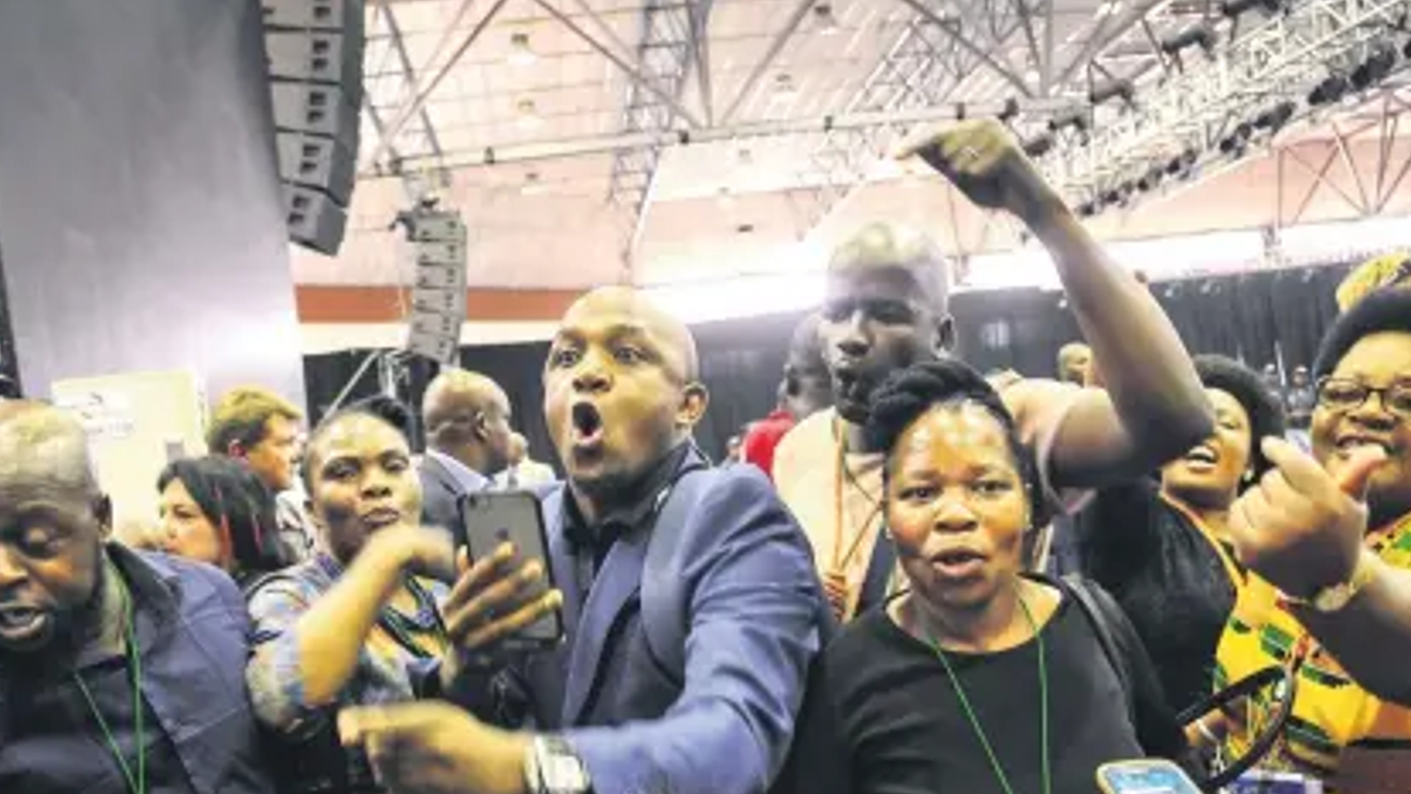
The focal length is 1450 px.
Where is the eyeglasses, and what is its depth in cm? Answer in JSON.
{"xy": [1388, 400], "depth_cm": 143.6}
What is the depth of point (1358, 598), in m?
1.21
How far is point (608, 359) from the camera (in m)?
1.47
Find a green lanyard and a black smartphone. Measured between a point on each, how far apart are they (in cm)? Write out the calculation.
Green lanyard: at (1044, 771), depth ≈ 134.1 cm
Black smartphone: at (516, 533), depth ≈ 126.4 cm
Gap in the image plane ≈ 53.0 cm
Depth gap = 134.1 − 126.4 = 7.7 cm
Distance = √(gap in the image plane² + depth gap²) = √(53.0² + 7.7²) = 53.6 cm
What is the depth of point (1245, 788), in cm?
144.4
